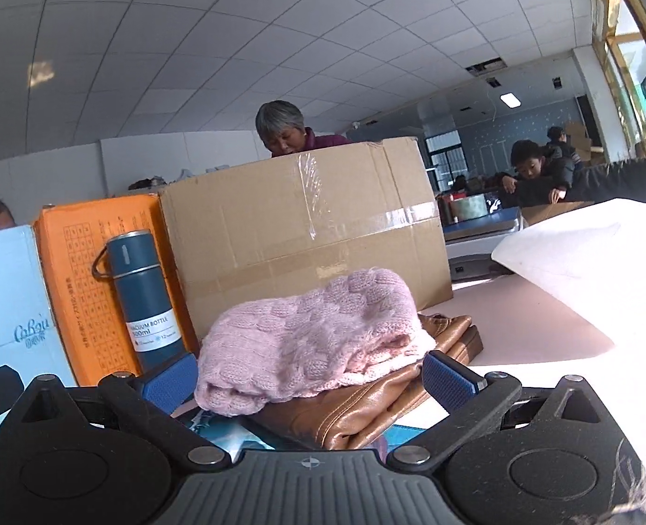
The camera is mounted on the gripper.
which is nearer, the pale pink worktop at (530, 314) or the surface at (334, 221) pale pink worktop at (530, 314)
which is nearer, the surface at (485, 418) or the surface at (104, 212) surface at (485, 418)
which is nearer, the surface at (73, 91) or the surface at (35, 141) surface at (73, 91)
